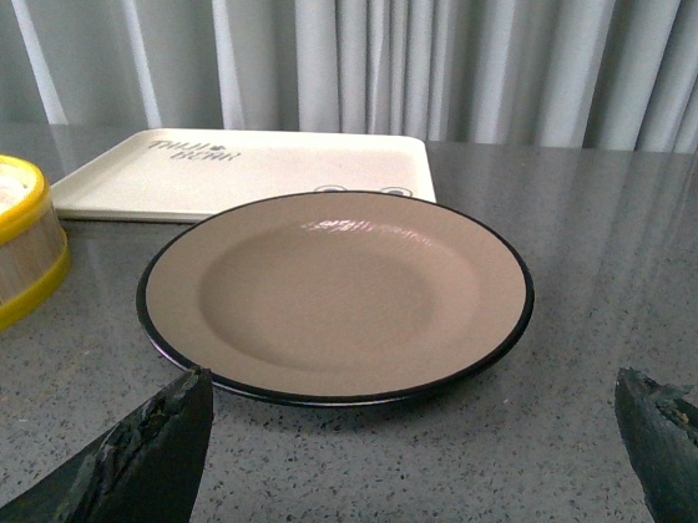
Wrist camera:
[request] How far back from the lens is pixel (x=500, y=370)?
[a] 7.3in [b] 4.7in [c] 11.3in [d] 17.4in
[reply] [c] 11.3in
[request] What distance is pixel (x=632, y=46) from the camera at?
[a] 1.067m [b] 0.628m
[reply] [b] 0.628m
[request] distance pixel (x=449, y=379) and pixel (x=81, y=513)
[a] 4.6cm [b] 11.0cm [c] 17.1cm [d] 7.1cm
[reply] [c] 17.1cm
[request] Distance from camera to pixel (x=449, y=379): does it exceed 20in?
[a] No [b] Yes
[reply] [a] No
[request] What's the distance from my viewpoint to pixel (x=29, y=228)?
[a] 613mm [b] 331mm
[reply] [b] 331mm
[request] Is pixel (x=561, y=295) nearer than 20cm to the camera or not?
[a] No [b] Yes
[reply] [a] No
